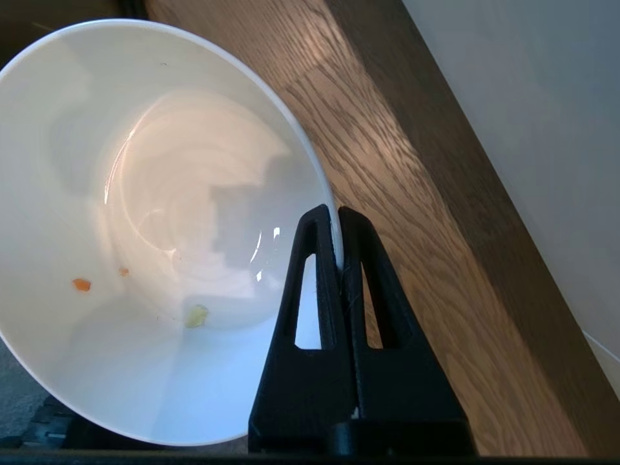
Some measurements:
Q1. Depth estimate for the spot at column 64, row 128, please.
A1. 14.1 centimetres

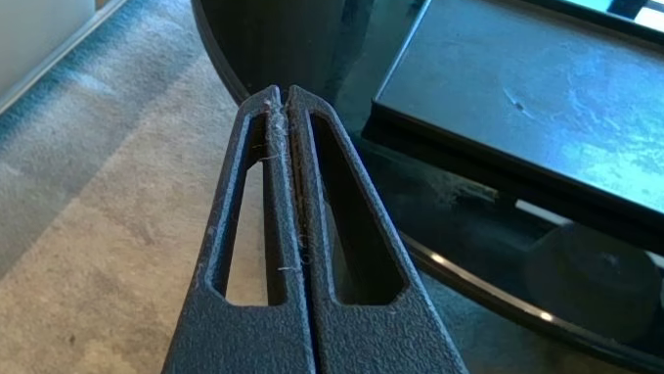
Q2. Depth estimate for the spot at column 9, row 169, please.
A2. 97.1 centimetres

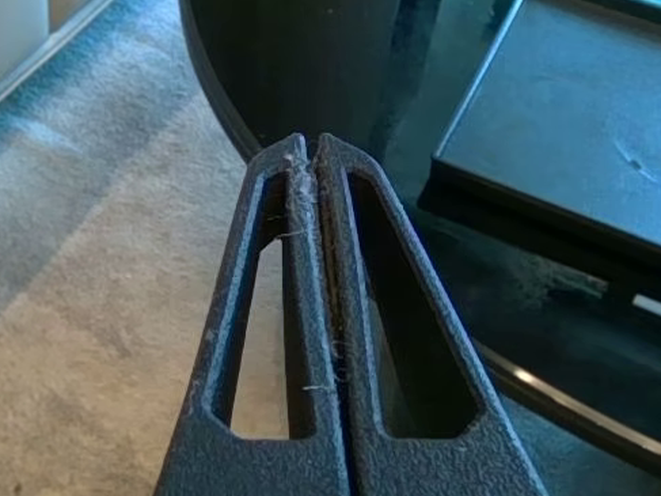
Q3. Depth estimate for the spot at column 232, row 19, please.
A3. 62.3 centimetres

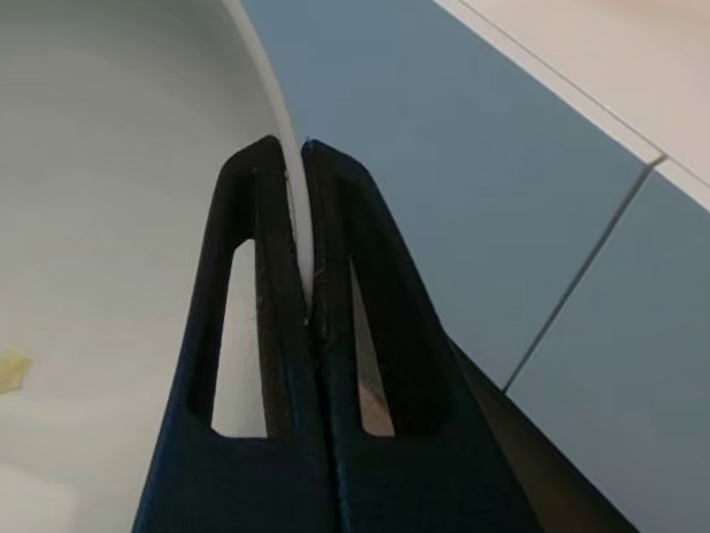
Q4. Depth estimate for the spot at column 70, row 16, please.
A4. 15.1 centimetres

